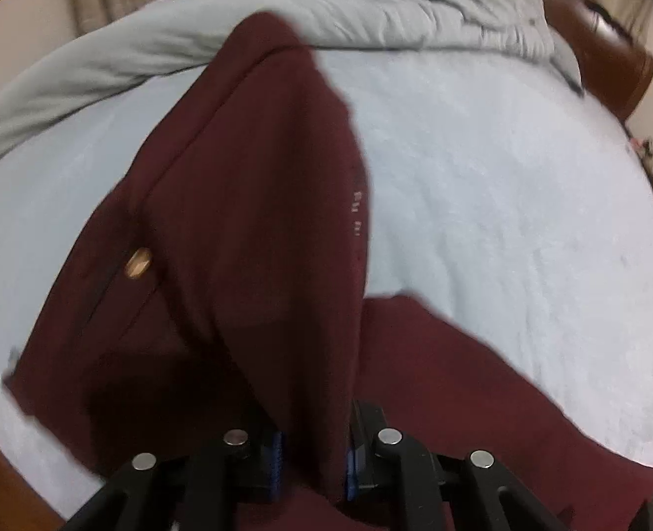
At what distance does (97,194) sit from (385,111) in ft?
1.264

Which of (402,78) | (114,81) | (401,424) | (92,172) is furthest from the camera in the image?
(402,78)

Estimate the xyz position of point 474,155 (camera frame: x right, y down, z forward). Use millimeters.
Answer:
(219, -169, 397)

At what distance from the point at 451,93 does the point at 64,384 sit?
687mm

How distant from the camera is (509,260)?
1.039ft

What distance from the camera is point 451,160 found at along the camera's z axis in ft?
1.237

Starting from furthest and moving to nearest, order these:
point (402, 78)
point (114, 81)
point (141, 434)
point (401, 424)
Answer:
point (402, 78), point (114, 81), point (401, 424), point (141, 434)

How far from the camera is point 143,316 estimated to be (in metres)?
0.178

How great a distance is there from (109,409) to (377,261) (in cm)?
24.9

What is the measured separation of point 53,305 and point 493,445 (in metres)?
0.385

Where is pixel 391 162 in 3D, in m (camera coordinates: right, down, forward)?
(0.078, -0.125, 0.347)

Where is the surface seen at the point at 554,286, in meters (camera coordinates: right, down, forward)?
(0.299, 0.017, 0.317)

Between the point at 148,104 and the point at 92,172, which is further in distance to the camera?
the point at 148,104

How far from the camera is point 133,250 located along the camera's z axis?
18.7 cm

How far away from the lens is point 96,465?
142mm

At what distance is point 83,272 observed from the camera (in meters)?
0.181

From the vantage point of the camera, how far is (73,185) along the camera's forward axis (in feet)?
0.836

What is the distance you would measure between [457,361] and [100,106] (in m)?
0.551

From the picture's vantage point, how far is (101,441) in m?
0.139

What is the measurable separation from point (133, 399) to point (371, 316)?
174 millimetres

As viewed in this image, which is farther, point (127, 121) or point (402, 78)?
point (402, 78)

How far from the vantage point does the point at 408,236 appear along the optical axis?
30.0 centimetres
